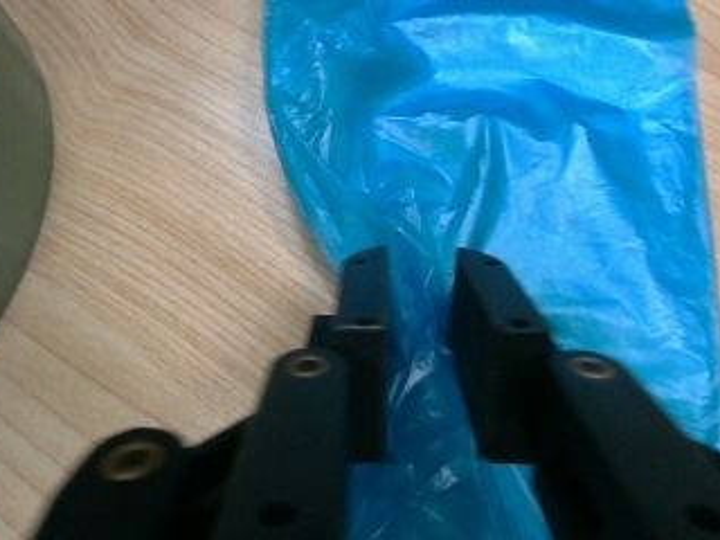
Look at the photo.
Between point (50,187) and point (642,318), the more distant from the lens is point (50,187).
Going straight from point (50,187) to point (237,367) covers 0.07 m.
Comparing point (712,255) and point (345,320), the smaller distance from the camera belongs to point (345,320).
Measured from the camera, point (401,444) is 0.09 m away.
